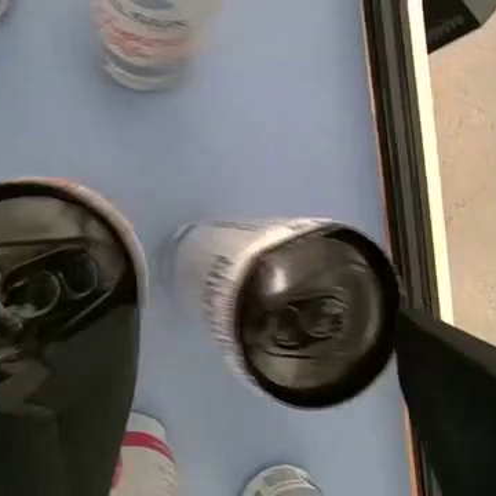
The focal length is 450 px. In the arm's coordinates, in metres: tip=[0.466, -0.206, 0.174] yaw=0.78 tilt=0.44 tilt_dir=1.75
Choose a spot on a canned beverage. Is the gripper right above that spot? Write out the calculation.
Canned beverage: at (26, 261)
Spot straight below the gripper: (264, 322)
Gap right in the image: about -0.057 m
Gap up in the image: about 0.016 m
Image right, in the arm's axes = (cos(yaw), sin(yaw)) = (cos(0.78), sin(0.78)) = (0.711, 0.703)
Image up, in the arm's axes = (-sin(yaw), cos(yaw)) = (-0.703, 0.711)
Move = gap right * image right + gap up * image up = -0.057 * (0.711, 0.703) + 0.016 * (-0.703, 0.711) = (-0.052, -0.029) m
New position = tip + move = (0.466, -0.206) + (-0.052, -0.029) = (0.414, -0.235) m
Distance to move = sqrt((-0.052)^2 + (-0.029)^2) = 0.060 m
Lined up (within 0.02 m)? 0.060 >= 0.02, so no
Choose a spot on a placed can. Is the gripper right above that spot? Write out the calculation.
Placed can: at (279, 477)
Spot straight below the gripper: (264, 322)
Gap right in the image: about 0.068 m
Gap up in the image: about -0.130 m
Image right, in the arm's axes = (cos(yaw), sin(yaw)) = (cos(0.78), sin(0.78)) = (0.711, 0.703)
Image up, in the arm's axes = (-sin(yaw), cos(yaw)) = (-0.703, 0.711)
Move = gap right * image right + gap up * image up = 0.068 * (0.711, 0.703) + (-0.130) * (-0.703, 0.711) = (0.140, -0.045) m
New position = tip + move = (0.466, -0.206) + (0.140, -0.045) = (0.606, -0.251) m
Distance to move = sqrt(0.140^2 + (-0.045)^2) = 0.147 m
Lined up (within 0.02 m)? 0.147 >= 0.02, so no
